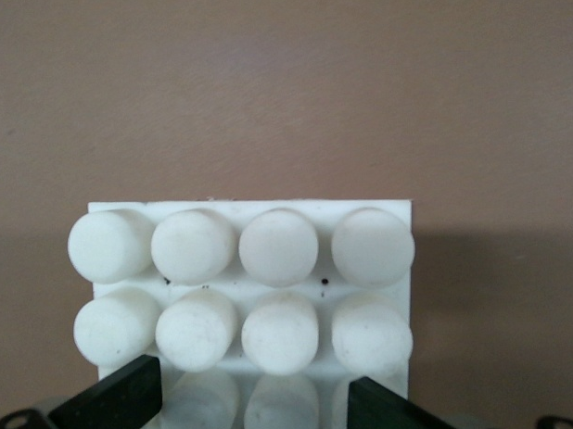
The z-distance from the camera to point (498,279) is 13.8 centimetres.
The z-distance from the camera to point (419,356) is 14.2 centimetres.
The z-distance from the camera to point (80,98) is 15.2 centimetres.
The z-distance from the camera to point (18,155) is 15.6 centimetres.
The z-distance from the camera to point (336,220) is 13.2 centimetres.
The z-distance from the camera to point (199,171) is 14.8 centimetres.
